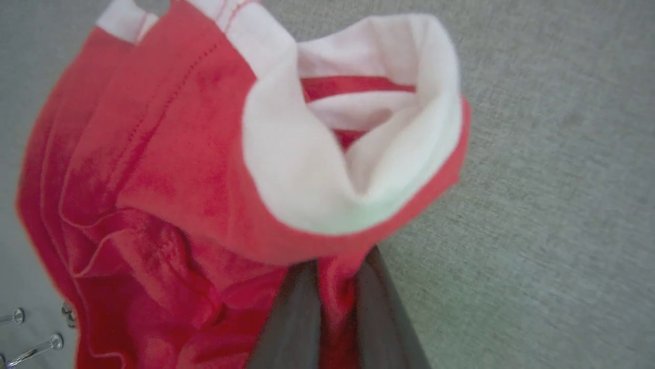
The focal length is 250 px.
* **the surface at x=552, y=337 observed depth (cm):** 8.4
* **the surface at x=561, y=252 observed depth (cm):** 8.3
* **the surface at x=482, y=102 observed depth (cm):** 9.0
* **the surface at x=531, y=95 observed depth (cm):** 8.6
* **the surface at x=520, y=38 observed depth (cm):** 8.8
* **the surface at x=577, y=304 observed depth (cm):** 8.2
